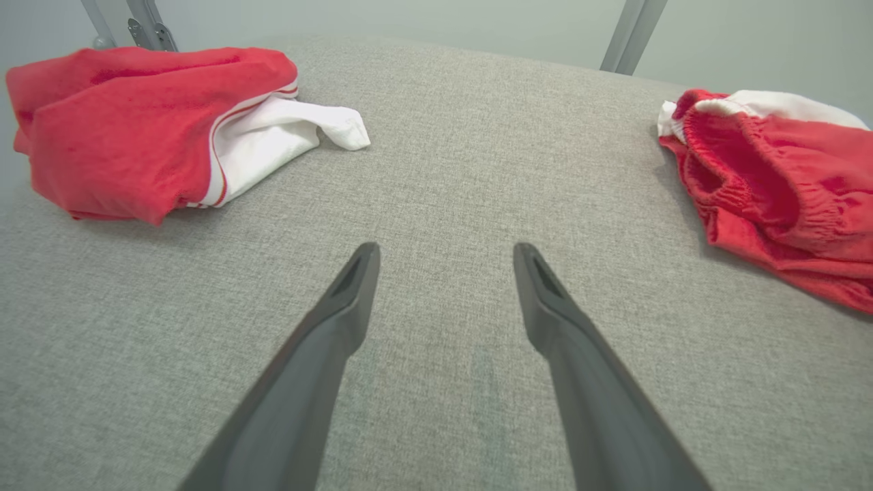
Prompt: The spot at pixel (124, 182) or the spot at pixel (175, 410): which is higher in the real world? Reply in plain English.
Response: It's the spot at pixel (124, 182).

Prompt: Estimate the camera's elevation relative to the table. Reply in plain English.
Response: It's 5.6 inches up.

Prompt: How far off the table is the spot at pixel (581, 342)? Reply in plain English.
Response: Its height is 2.9 inches.

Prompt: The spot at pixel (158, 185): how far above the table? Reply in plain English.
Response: Its height is 1.4 inches.

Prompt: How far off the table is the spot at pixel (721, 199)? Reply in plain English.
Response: It's 0.8 inches up.

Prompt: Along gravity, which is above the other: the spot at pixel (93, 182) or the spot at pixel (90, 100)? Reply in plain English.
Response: It's the spot at pixel (90, 100).

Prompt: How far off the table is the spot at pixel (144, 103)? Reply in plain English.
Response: Its height is 2.2 inches.

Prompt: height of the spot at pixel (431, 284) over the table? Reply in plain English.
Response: Its height is 0.0 inches.

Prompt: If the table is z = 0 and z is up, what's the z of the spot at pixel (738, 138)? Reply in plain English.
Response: It's 1.5 inches up.

